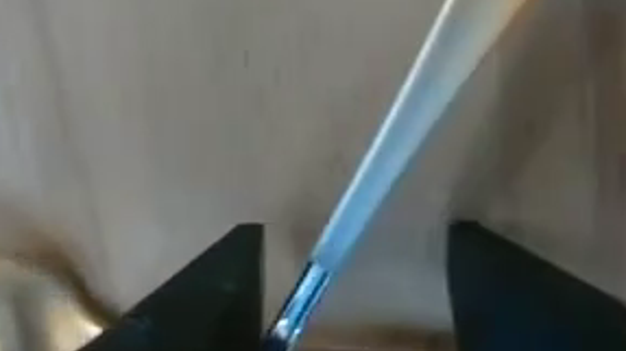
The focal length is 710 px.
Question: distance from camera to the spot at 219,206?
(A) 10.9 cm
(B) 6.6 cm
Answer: A

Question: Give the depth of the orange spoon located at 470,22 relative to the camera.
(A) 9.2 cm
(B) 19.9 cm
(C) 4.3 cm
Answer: A

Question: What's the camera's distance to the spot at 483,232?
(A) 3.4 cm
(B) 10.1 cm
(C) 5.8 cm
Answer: B

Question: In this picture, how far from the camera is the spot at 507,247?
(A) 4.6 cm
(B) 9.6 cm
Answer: B

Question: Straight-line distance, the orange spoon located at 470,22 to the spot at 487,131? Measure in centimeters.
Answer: 1.5 cm.

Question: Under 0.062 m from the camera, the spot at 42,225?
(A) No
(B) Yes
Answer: A

